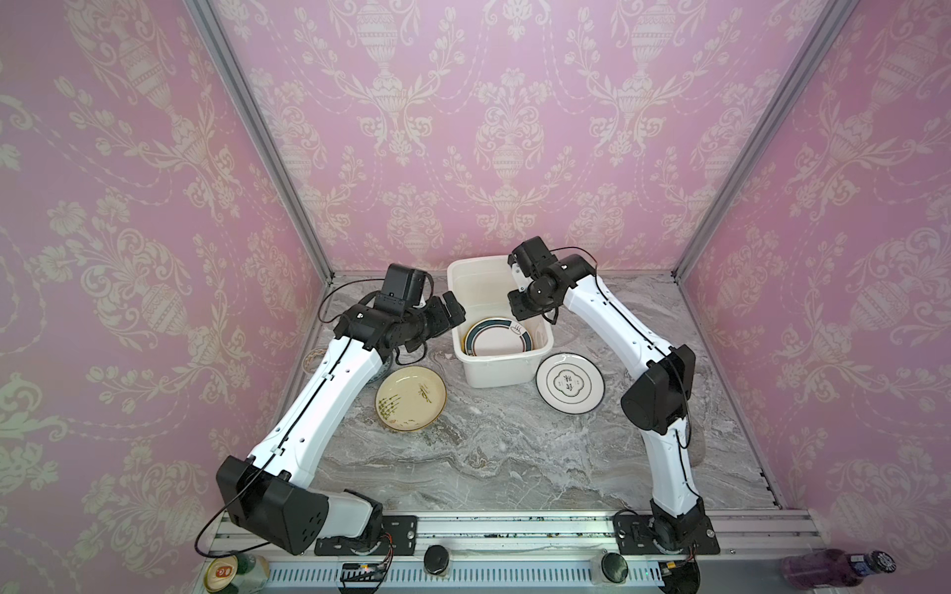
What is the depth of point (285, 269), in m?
1.033
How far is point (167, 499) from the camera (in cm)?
64.9
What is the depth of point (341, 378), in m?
0.463
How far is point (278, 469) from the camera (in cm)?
40.2
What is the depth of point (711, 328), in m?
1.122
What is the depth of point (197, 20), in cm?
70.6
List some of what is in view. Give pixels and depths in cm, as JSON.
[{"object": "cream plate bamboo pattern", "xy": [408, 398], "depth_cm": 94.6}, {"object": "aluminium base rail", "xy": [567, 553], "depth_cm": 74.1}, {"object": "purple water bottle", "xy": [815, 569], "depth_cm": 67.0}]
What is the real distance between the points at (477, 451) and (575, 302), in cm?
46.1
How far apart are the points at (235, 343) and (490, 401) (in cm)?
60.8
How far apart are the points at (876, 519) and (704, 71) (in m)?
0.927
